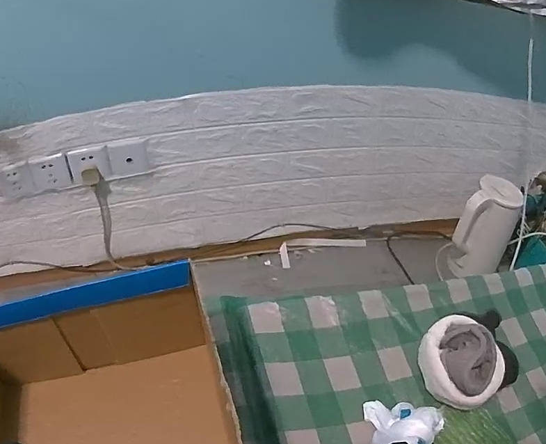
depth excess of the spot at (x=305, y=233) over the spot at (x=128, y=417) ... 74.1 centimetres.
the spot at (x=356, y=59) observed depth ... 81.9 centimetres.
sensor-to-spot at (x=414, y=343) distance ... 41.9 centimetres.
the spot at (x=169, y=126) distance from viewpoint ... 82.3 centimetres.
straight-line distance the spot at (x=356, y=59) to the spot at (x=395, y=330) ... 59.5 centimetres.
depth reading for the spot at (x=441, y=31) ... 80.3 centimetres.
